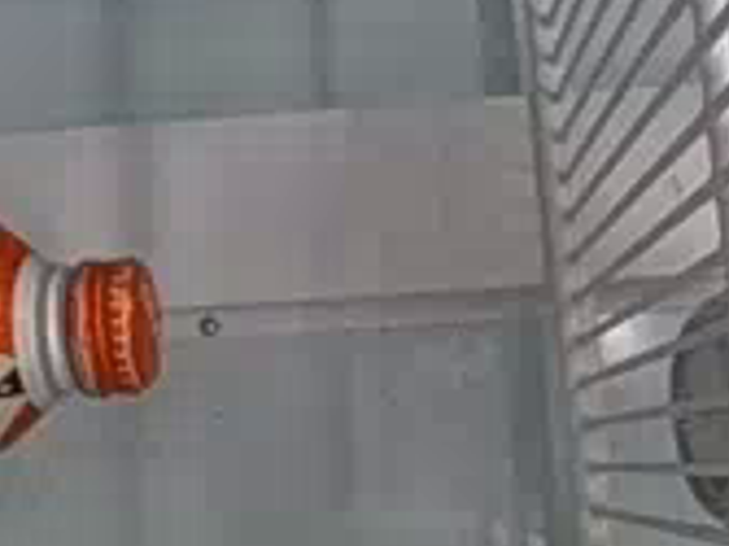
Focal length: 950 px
sensor-to-orange cap at (115, 329) distance - 0.239 m
viewer distance to the point at (351, 443) - 0.403 m
depth reading for the point at (264, 382) - 0.408 m
distance from camera to the point at (32, 417) - 0.243 m
the point at (207, 386) distance to camera - 0.407 m
direct distance the point at (491, 211)–the orange cap at (115, 329) - 0.211 m
depth at the point at (264, 63) - 0.441 m
